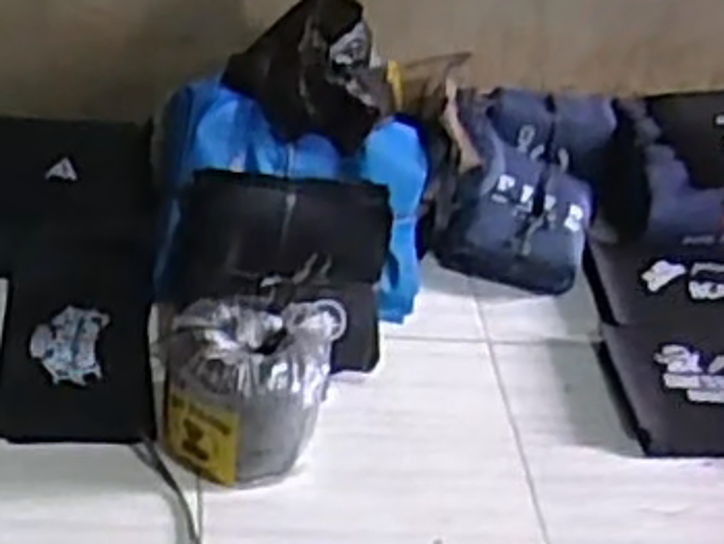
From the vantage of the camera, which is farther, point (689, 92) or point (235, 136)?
point (689, 92)

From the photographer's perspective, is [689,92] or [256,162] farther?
[689,92]

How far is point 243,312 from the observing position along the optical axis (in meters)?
1.470

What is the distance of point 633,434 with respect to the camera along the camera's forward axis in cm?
161.4

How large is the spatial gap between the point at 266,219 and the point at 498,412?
37.2 cm

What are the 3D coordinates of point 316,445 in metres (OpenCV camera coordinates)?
(-0.054, 0.200, 1.509)

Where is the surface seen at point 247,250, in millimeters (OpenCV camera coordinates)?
(-139, -27, 1561)

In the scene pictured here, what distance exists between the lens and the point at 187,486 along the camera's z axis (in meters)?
1.447

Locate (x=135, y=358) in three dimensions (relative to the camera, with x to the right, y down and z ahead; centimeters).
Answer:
(-27.9, 10.6, 158.0)

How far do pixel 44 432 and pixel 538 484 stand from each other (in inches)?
22.93

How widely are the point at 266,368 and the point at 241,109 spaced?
42.7cm

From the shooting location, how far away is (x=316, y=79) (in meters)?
1.654

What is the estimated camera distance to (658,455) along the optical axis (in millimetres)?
1607

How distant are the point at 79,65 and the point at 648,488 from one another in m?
0.949

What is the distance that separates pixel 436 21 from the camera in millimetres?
1794

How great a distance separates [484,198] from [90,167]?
54.8cm

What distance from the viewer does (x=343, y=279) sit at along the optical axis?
1.603 m

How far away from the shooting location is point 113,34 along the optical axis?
178.8 cm

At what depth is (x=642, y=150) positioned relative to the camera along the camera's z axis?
186.4 cm

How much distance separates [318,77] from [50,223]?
0.433 m
